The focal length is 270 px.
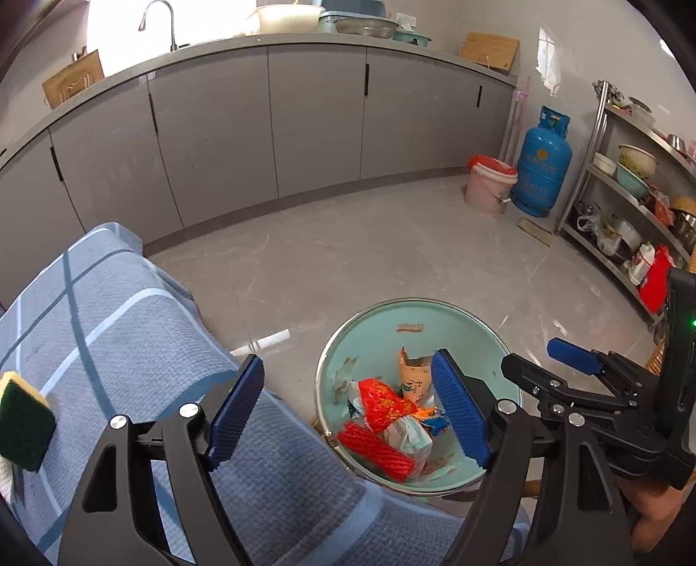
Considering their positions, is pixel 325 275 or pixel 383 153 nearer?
pixel 325 275

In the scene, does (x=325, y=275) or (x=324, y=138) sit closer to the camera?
(x=325, y=275)

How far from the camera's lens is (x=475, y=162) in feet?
3.606

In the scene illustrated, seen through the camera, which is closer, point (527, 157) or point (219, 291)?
point (219, 291)

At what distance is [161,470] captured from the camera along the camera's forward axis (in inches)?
3.45

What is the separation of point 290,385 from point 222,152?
32.44 inches

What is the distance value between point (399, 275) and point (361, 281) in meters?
0.138

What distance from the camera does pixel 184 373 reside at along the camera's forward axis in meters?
0.129

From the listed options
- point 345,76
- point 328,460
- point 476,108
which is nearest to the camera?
point 328,460

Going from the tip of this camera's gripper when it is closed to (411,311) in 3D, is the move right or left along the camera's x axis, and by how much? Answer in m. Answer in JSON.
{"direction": "right", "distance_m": 0.080}

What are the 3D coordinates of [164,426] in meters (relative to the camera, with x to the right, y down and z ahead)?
(-0.055, 0.043, 0.060)

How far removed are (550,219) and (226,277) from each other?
179.9 centimetres

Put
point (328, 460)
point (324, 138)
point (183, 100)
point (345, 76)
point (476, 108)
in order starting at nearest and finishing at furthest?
point (328, 460) → point (183, 100) → point (345, 76) → point (324, 138) → point (476, 108)

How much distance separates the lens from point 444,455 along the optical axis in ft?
0.989

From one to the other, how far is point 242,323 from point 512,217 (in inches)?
55.98

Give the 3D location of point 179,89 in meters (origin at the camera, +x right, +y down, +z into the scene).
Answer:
(-0.544, -0.643, 0.575)

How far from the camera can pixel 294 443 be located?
0.379 ft

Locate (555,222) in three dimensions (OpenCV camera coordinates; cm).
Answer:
(133.2, -40.0, 128.0)

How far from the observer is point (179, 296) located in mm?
244

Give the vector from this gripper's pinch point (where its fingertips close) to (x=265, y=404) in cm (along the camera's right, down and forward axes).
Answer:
(-4.4, 3.2, 0.5)

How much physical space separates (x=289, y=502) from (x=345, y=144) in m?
1.195

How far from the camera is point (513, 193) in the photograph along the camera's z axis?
1.342 metres

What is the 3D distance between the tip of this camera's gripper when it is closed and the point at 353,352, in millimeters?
195

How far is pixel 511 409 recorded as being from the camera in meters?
0.068

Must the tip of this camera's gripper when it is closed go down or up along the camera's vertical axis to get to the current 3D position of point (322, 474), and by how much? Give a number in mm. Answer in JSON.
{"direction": "down", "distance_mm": 53}

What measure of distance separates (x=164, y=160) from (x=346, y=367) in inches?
36.55

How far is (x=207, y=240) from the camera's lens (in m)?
1.010
